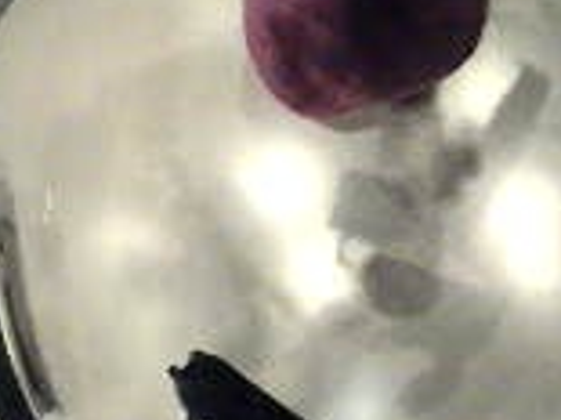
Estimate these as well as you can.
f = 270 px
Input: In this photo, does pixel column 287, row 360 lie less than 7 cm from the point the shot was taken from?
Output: no
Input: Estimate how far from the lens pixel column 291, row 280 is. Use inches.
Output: The camera is 5.4 in from pixel column 291, row 280.
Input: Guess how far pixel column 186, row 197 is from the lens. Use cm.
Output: Roughly 15.4 cm from the viewpoint.
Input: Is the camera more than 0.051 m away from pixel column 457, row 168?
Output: yes
